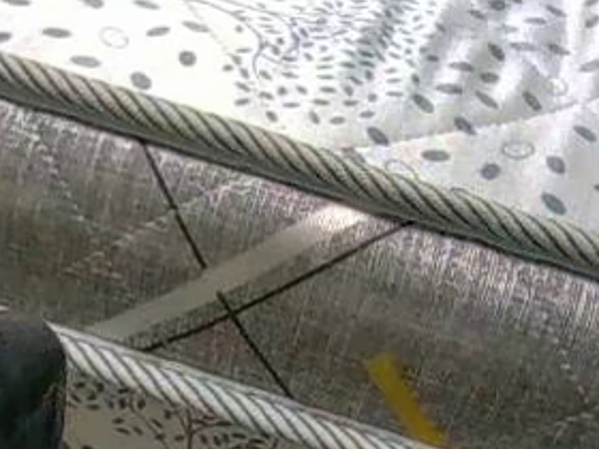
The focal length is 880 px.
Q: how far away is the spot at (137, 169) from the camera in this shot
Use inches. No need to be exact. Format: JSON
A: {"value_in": 9}
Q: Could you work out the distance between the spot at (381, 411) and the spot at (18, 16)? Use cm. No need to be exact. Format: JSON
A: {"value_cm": 16}
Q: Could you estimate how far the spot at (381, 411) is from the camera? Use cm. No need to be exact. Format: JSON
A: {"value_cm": 24}
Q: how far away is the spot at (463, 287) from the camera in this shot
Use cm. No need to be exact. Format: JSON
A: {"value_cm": 22}
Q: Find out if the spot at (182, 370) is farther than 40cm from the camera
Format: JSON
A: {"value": false}
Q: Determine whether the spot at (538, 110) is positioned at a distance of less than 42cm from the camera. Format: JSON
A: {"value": true}
